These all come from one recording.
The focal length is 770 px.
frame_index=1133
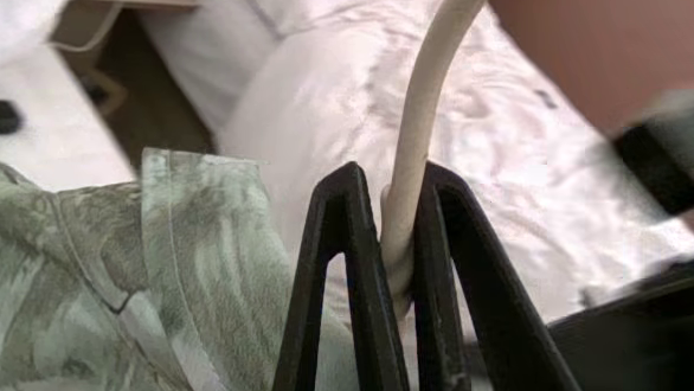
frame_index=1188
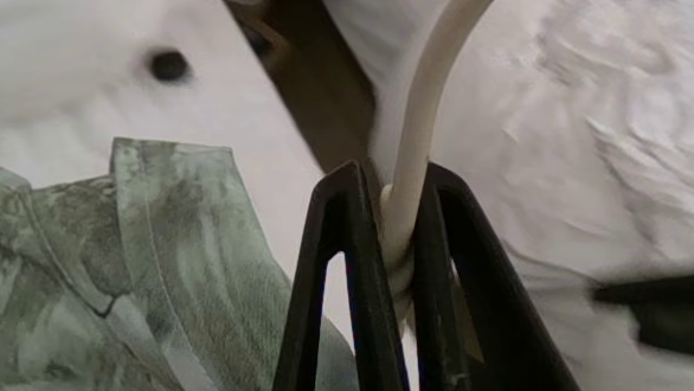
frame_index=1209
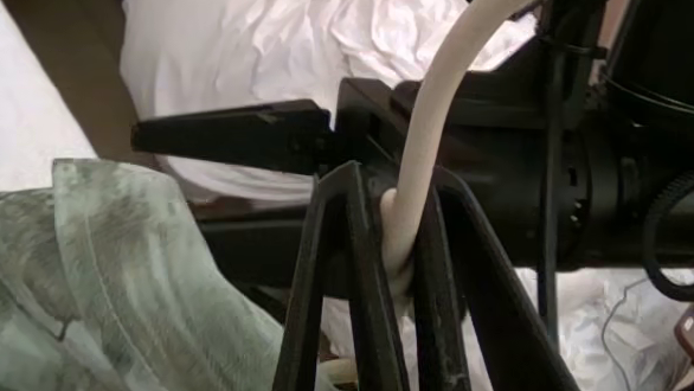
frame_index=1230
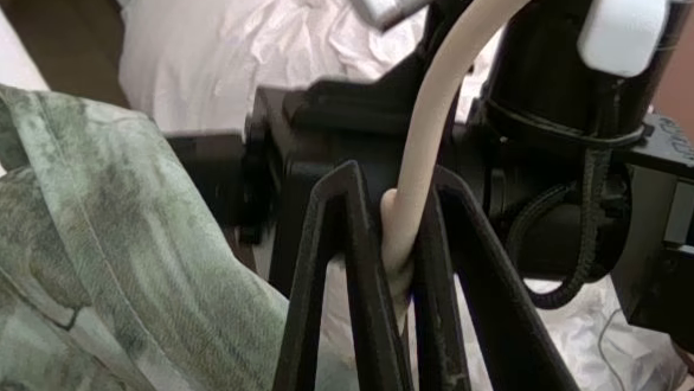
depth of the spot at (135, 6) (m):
1.48
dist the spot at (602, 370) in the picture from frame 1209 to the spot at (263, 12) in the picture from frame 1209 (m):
0.88
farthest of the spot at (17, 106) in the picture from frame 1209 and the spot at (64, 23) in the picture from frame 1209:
spot at (64, 23) in the picture from frame 1209
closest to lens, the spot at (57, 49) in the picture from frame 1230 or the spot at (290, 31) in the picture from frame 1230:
spot at (290, 31) in the picture from frame 1230
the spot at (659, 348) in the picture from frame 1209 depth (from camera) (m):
1.46
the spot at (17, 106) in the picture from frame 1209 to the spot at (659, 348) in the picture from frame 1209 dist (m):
1.19
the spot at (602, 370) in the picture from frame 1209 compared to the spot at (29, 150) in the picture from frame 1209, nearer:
spot at (29, 150) in the picture from frame 1209
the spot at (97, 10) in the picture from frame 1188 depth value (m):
0.95
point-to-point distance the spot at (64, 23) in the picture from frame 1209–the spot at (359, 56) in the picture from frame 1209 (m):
0.92
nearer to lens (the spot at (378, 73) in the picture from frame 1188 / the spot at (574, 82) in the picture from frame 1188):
spot at (574, 82) in the picture from frame 1188
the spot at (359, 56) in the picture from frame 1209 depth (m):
1.38
